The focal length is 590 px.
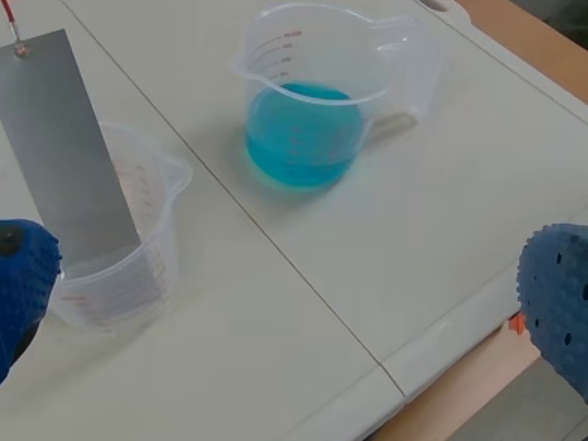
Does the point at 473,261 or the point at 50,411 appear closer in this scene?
the point at 50,411

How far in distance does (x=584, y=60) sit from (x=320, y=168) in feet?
2.015

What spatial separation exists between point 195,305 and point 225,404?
5.9cm

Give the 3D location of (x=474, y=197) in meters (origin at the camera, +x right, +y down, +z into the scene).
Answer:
(0.118, -0.015, 0.403)

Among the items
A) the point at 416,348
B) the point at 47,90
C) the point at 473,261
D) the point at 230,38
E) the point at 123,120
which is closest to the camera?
the point at 47,90

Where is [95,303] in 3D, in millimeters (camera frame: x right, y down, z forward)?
(-102, 43, 293)

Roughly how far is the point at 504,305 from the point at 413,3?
285 mm

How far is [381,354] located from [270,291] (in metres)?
0.071

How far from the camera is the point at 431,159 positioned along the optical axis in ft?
1.368

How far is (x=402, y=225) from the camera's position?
1.256ft

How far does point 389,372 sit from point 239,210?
0.436 feet

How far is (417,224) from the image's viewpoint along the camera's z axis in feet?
1.260

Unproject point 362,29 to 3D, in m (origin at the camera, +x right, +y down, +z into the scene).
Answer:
(0.042, -0.119, 0.375)

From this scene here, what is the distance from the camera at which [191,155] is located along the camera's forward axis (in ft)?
1.296

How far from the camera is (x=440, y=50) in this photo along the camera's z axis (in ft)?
1.553

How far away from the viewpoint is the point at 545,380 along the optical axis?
1.254 meters

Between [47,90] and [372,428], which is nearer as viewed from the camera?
[47,90]

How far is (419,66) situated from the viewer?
1.442 ft

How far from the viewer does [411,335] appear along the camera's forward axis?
34.0 centimetres

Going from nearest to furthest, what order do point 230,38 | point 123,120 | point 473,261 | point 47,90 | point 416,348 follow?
point 47,90 < point 416,348 < point 473,261 < point 123,120 < point 230,38

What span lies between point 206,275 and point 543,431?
41.67 inches

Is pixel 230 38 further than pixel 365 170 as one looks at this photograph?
Yes

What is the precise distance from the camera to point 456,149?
1.395ft
